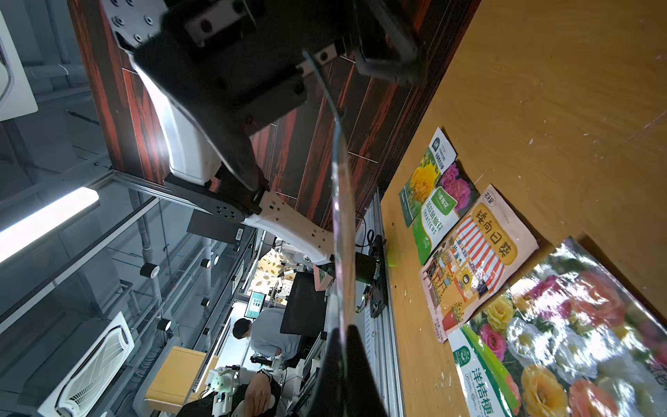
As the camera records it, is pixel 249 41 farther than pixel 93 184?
No

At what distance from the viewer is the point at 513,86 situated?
31.1 centimetres

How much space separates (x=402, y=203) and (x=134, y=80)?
840 mm

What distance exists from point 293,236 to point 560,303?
0.38m

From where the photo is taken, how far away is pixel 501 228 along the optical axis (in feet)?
0.86

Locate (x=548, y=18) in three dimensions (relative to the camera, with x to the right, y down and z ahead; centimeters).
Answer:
(25.9, -21.6, 28.6)

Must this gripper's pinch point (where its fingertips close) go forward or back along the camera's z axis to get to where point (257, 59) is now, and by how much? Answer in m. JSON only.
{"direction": "forward", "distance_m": 0.038}

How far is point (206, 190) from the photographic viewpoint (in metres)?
0.36

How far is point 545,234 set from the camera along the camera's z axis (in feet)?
0.70

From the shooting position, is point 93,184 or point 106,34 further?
point 93,184

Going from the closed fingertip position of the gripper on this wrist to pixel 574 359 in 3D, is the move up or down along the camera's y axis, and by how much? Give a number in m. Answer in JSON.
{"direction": "down", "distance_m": 0.052}

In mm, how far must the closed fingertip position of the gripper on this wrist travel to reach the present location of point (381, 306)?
436

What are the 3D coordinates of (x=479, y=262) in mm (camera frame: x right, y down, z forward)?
(169, 62, 278)

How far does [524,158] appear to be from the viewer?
26.2 centimetres

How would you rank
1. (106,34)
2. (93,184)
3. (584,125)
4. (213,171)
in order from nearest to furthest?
(584,125), (213,171), (106,34), (93,184)

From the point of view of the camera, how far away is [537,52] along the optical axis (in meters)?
0.29

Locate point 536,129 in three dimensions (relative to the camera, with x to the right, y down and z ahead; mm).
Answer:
(220, -79, 257)

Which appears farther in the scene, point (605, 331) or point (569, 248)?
point (569, 248)

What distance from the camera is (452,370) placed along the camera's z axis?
272 mm

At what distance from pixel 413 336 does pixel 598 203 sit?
0.924 feet

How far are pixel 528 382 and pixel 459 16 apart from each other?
0.66 m

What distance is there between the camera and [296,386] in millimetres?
65

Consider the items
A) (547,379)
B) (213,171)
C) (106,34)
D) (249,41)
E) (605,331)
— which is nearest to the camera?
(249,41)

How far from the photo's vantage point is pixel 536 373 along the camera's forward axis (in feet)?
0.62

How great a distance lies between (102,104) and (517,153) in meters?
1.09

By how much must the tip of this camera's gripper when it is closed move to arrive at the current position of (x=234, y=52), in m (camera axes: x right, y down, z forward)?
(-0.058, -0.130, 0.034)

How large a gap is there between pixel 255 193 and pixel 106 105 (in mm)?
735
